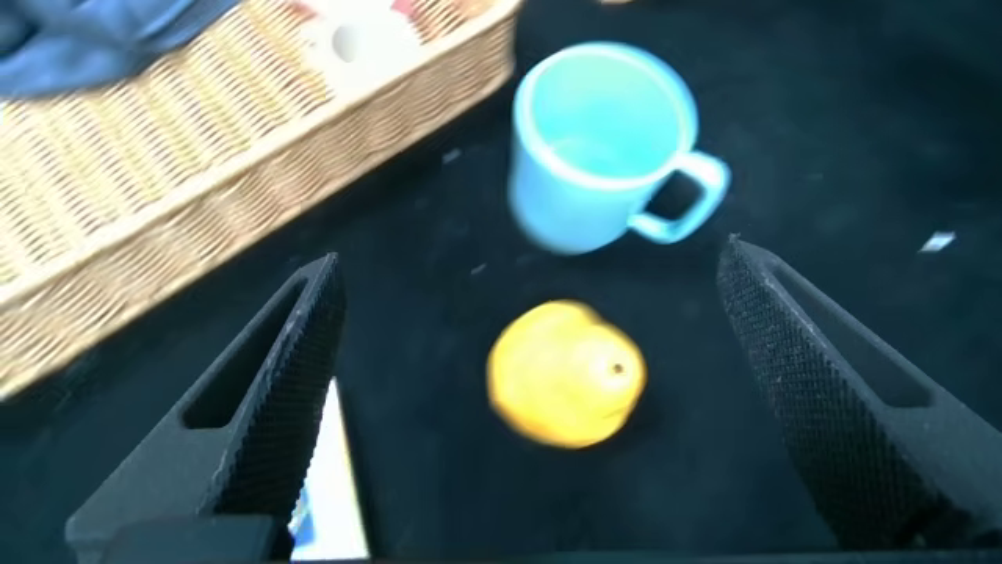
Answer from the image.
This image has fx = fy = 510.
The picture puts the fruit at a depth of 218 mm.
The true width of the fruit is 71 mm.
